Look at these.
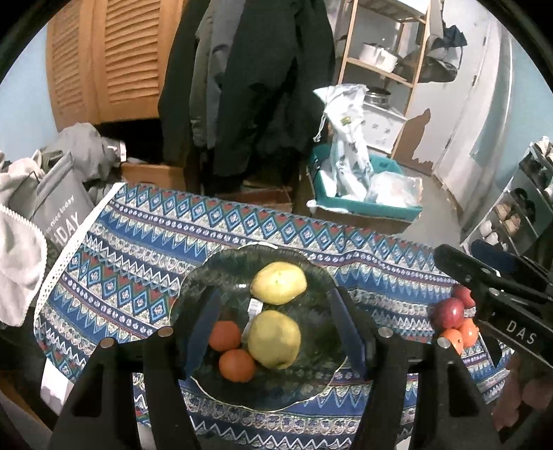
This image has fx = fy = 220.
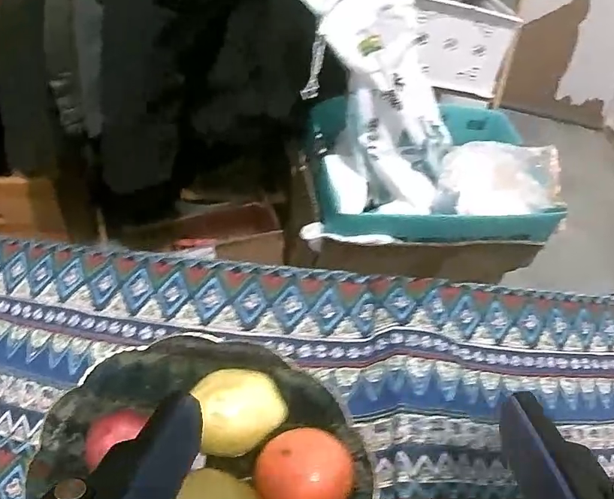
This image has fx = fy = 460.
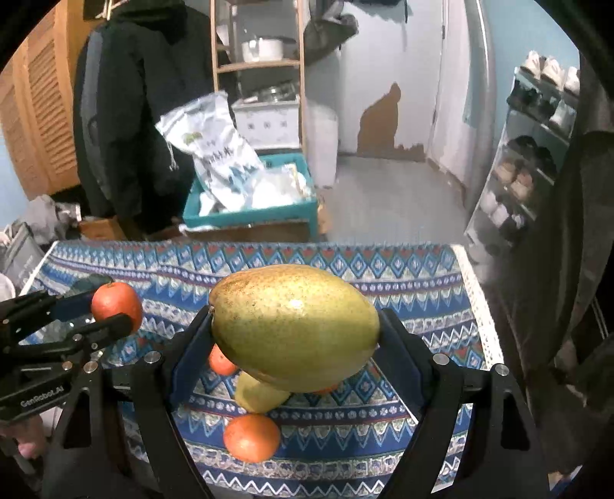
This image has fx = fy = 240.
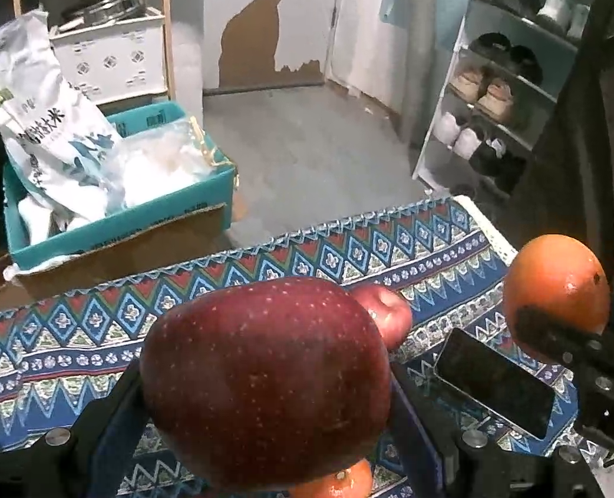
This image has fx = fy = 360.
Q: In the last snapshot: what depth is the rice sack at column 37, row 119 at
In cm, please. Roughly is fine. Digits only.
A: 39
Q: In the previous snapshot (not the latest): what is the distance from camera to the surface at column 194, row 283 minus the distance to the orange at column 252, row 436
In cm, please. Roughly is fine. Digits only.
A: 20
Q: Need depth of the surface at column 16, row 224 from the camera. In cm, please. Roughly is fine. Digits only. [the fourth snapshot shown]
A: 40
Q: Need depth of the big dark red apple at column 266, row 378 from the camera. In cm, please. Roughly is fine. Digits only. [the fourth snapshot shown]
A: 8
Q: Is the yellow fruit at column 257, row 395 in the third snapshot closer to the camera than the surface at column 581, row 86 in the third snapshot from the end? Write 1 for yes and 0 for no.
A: 1
